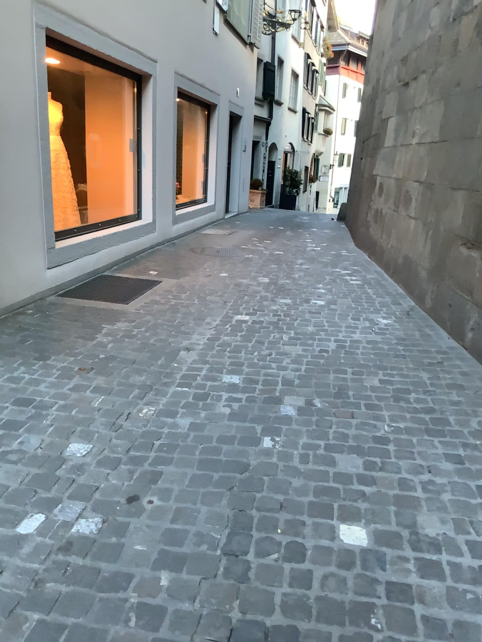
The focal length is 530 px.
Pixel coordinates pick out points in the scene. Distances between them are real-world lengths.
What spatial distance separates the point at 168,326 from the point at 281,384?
3.97ft

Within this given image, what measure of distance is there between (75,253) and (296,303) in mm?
2040

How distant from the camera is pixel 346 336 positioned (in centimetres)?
375

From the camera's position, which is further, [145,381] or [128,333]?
[128,333]

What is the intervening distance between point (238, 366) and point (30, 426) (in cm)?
125

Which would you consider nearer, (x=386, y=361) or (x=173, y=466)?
(x=173, y=466)

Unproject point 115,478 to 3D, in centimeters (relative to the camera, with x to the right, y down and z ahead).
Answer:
(-49, 65, 209)

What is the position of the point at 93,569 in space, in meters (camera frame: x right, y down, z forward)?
(-0.45, 0.79, 1.64)

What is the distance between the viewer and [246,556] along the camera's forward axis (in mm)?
1691

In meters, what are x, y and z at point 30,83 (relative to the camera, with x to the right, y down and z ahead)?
(-1.53, -1.68, 3.88)

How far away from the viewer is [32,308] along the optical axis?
4.10 metres

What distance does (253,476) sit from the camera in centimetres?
212

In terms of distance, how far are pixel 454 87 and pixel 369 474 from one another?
3.44 meters

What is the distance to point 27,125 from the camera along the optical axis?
3869 mm

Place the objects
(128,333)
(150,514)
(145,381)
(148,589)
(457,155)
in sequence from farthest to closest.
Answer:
(457,155) → (128,333) → (145,381) → (150,514) → (148,589)

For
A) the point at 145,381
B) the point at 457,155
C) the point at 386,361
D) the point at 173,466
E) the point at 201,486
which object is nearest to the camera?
the point at 201,486

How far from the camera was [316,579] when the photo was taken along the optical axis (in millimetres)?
1606

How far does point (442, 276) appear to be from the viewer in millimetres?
4141

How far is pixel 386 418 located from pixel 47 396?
5.56 feet

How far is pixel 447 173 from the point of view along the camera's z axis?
14.0ft

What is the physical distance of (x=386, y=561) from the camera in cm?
168

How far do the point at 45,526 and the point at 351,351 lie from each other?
221 centimetres
